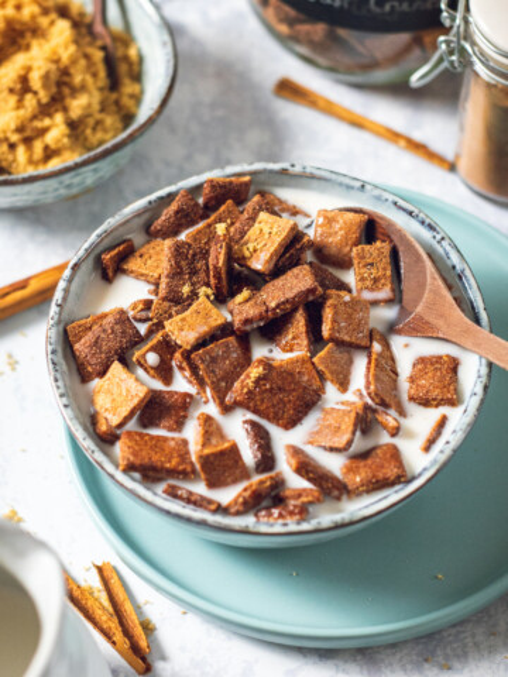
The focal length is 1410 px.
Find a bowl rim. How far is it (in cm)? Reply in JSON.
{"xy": [216, 518], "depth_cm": 43.4}
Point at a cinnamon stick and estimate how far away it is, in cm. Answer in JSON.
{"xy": [356, 120], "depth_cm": 59.9}
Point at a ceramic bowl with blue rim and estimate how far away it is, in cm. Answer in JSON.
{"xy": [275, 184], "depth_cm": 50.9}
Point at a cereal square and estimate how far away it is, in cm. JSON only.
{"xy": [278, 389], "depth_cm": 45.3}
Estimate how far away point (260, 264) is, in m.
0.477
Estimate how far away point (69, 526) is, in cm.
50.5
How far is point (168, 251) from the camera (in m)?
0.480
